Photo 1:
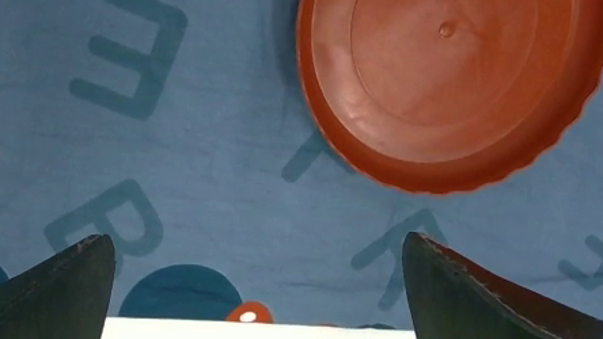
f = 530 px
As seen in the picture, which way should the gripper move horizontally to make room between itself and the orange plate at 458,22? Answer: left
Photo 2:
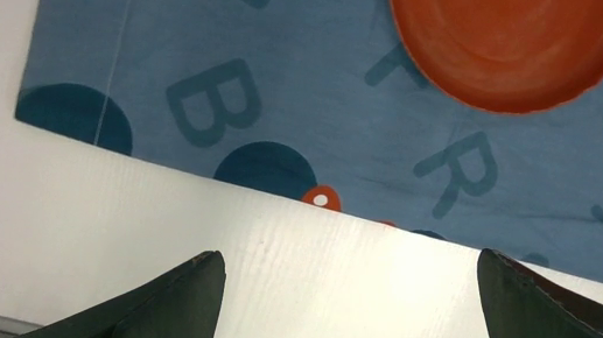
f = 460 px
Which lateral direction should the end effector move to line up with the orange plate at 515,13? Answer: right
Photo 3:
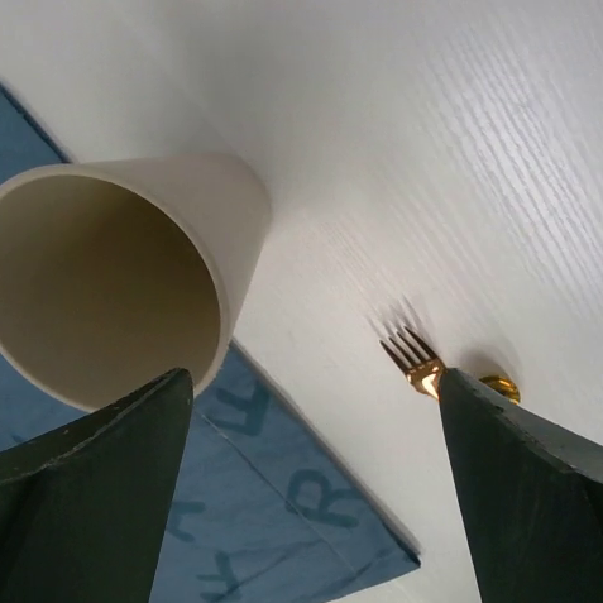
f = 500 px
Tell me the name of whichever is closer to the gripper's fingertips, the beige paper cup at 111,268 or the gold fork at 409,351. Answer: beige paper cup
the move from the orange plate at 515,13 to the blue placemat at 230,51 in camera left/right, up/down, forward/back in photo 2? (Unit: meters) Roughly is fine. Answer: left 0.19 / down 0.03 / back 0.01
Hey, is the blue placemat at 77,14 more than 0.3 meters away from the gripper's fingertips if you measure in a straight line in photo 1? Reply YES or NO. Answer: NO.
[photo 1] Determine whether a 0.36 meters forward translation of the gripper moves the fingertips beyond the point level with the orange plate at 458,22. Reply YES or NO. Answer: YES.
